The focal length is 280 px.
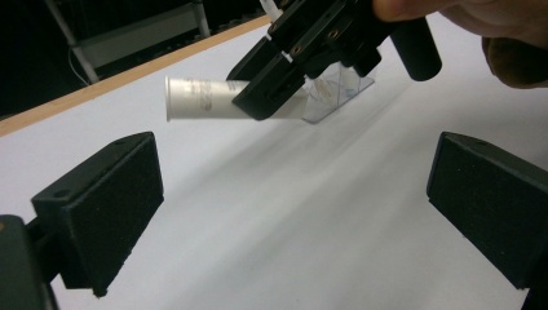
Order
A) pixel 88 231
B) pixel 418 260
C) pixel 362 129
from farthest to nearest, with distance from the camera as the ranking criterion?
pixel 362 129, pixel 418 260, pixel 88 231

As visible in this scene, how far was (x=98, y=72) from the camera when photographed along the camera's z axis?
1.57 metres

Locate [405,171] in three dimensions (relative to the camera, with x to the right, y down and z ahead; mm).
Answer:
(119, 14, 254)

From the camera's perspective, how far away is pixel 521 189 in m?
0.06

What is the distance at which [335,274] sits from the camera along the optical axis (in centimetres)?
19.2

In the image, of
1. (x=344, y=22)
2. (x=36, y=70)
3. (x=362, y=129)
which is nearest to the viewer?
(x=344, y=22)

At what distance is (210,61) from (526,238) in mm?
469

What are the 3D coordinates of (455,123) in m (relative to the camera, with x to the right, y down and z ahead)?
(0.192, -0.034, 0.295)

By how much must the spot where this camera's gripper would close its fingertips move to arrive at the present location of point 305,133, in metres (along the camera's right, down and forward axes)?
(0.025, -0.025, 0.195)

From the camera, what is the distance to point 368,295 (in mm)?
180

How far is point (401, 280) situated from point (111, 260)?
18.0 cm

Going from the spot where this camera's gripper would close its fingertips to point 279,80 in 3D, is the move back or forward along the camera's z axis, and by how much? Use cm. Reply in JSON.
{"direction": "forward", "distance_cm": 4.5}

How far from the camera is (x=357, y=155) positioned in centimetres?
27.4

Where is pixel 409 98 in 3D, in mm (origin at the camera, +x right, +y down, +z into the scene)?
(162, -68, 336)

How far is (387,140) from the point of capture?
28.7cm

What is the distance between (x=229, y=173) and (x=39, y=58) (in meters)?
1.68

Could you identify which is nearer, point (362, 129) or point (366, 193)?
point (366, 193)

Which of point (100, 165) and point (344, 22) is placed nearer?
point (100, 165)

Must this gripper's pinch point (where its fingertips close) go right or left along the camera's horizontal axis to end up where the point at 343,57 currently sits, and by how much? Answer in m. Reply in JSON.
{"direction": "right", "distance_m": 0.025}

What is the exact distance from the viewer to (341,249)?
0.672 feet

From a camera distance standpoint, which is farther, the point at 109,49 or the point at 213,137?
the point at 109,49

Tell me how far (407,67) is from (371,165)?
9.3 centimetres

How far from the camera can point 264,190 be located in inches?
9.99

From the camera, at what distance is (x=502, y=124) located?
0.29 metres

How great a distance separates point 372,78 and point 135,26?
1.64 m

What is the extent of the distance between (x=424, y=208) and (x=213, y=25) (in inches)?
97.55

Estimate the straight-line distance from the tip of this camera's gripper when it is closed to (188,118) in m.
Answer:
0.09
